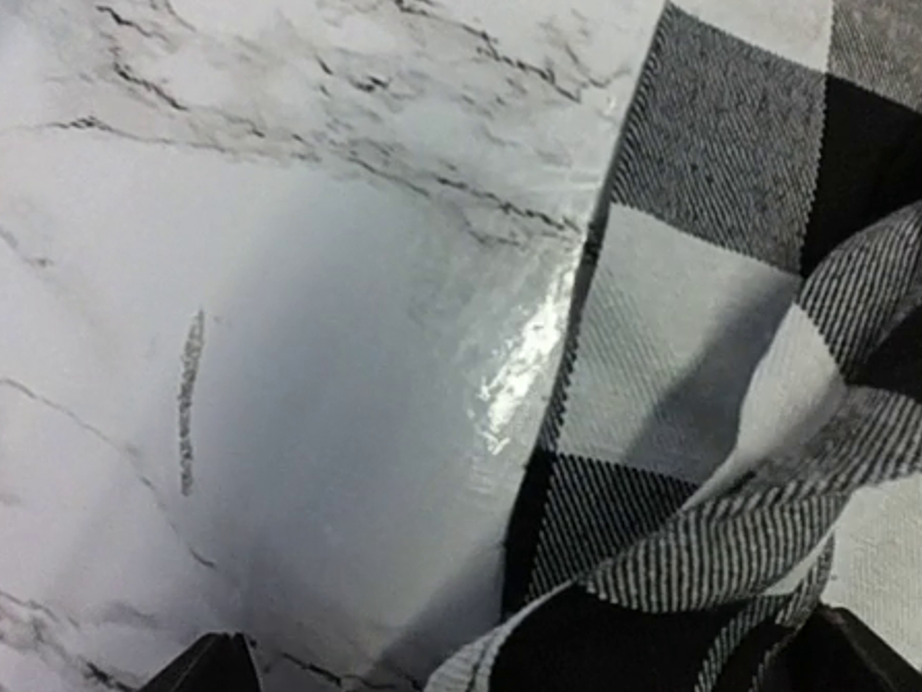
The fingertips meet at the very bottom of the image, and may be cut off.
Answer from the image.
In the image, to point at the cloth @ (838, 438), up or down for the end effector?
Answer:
up
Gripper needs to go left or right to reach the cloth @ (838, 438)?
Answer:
right
